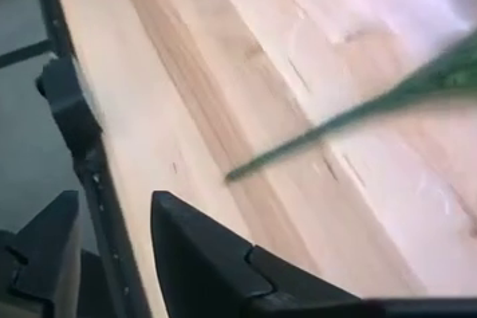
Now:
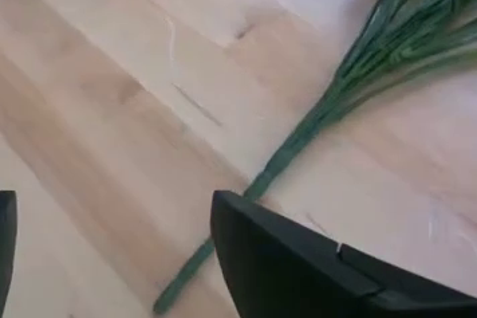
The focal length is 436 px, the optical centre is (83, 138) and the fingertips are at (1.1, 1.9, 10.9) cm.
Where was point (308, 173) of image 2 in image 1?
[355, 133]
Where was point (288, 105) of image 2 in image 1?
[361, 91]
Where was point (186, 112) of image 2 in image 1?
[289, 75]
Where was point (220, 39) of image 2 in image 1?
[333, 38]
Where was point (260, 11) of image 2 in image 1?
[372, 28]
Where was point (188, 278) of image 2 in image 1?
[252, 168]
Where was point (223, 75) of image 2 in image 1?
[324, 61]
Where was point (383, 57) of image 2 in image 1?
[442, 77]
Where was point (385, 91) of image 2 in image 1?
[434, 101]
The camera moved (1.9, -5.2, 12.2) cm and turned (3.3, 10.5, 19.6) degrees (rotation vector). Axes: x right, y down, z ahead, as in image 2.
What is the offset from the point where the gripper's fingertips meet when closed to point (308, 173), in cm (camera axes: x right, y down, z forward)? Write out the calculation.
Same point in image 1: (355, 133)
Lens distortion: small
With the camera's turn undone = (355, 133) rotated by (-3.3, -10.5, -19.6) degrees = (243, 87)
Disparity in y = 87 - 173 = -86 px
Pixels from centre = 87 - 138 = -51 px
Depth = (focal length · move down - pixels from centre · move ahead) / disparity = (436 · (-5.2) - (-51) · 12.2) / (-86) = (-2267.2 - (-622.2)) / (-86) = -1645 / (-86) = 19.1 cm
Right of the camera = (x - centre x) · depth / focal length = (308 - 83) · 19.1 / 436 = 9.9 cm
Down from the camera = (y - centre y) · depth / focal length = (173 - 138) · 19.1 / 436 = 1.5 cm
Offset = (right, down, depth) - fingertips = (9.9, 1.5, 19.1) - (1.1, 1.9, 10.9) = (8.8, -0.4, 8.2) cm
Would the fingertips close on that exact spot? no
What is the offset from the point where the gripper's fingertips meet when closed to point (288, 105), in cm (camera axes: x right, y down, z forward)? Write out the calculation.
Same point in image 1: (361, 91)
Lens distortion: small
With the camera's turn undone = (361, 91) rotated by (-3.3, -10.5, -19.6) degrees = (235, 50)
Disparity in y = 50 - 105 = -55 px
Pixels from centre = 50 - 138 = -88 px
Depth = (focal length · move down - pixels from centre · move ahead) / disparity = (436 · (-5.2) - (-88) · 12.2) / (-55) = (-2267.2 - (-1073.6)) / (-55) = -1193.6 / (-55) = 21.7 cm
Right of the camera ≈ 10.4 cm
Down from the camera ≈ -1.7 cm
Offset = (right, down, depth) - fingertips = (10.4, -1.7, 21.7) - (1.1, 1.9, 10.9) = (9.3, -3.6, 10.8) cm
Would the fingertips close on that exact spot? no
